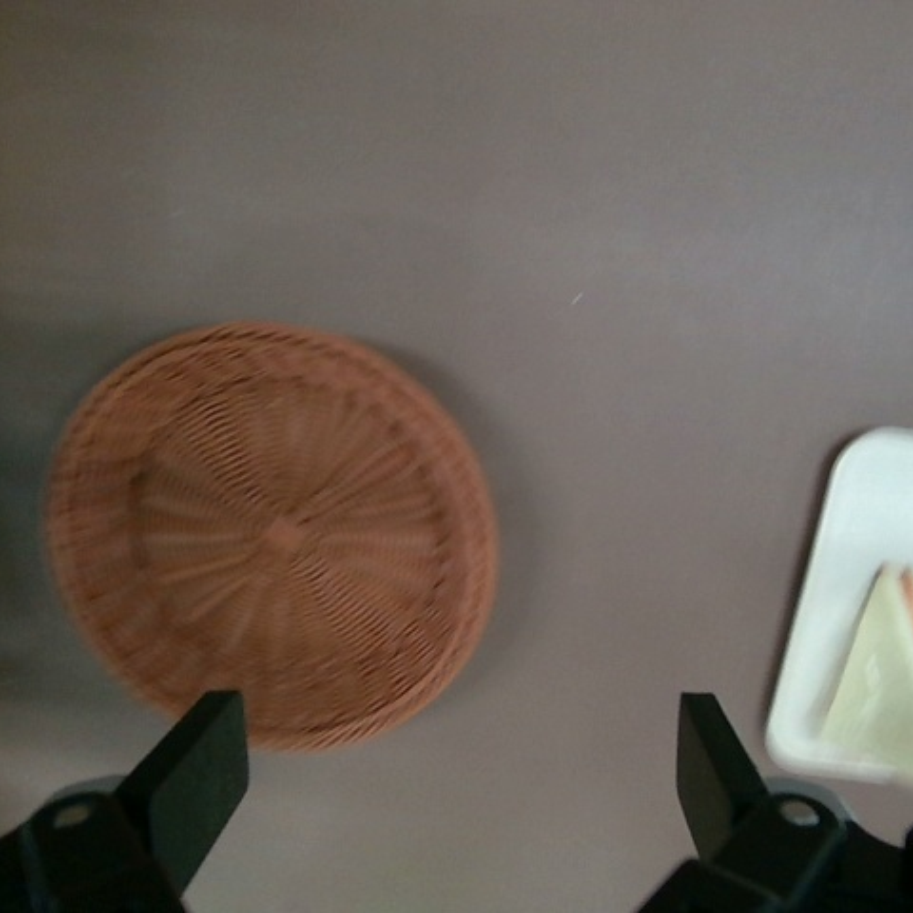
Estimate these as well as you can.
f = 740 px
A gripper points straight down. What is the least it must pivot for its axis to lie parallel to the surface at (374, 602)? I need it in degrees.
89
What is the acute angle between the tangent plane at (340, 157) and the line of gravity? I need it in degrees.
90
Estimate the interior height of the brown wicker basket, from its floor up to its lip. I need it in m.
0.045
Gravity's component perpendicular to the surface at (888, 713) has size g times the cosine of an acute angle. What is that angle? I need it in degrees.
27
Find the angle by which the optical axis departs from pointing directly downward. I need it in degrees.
14
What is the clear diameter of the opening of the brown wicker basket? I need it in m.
0.272
